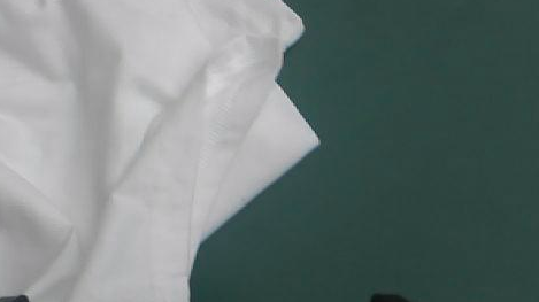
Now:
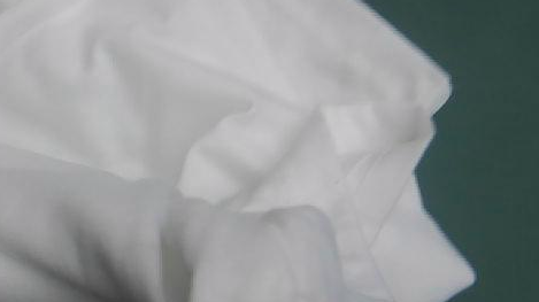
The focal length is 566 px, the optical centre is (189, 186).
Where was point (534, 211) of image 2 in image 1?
[355, 139]
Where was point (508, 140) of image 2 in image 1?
[340, 89]
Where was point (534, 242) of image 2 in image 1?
[354, 160]
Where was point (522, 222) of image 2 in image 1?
[346, 146]
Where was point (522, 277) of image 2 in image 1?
[345, 183]
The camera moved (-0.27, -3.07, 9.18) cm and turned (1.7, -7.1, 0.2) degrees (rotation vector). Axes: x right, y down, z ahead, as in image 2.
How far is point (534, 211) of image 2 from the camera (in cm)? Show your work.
In image 1: (355, 139)
Lens distortion: small
Without the rotation = (355, 139) rotated by (-1.7, 7.1, -0.2) degrees = (434, 153)
Shift in x = 434 − 534 = -100 px
Pixels from centre = 434 − 189 = 245 px
Depth = (focal length × move right − pixels from centre × move ahead) / shift = (566 × (-0.27) − 245 × 9.18) / (-100) = (-152.82 − 2249.1) / (-100) = -2401.92 / (-100) = 24.0 cm
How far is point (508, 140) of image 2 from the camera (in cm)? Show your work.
In image 1: (340, 89)
Lens distortion: small
Without the rotation = (340, 89) rotated by (-1.7, 7.1, -0.2) degrees = (417, 102)
Shift in x = 417 − 508 = -91 px
Pixels from centre = 417 − 189 = 228 px
Depth = (focal length × move right − pixels from centre × move ahead) / shift = (566 × (-0.27) − 228 × 9.18) / (-91) = (-152.82 − 2093.04) / (-91) = -2245.86 / (-91) = 24.7 cm
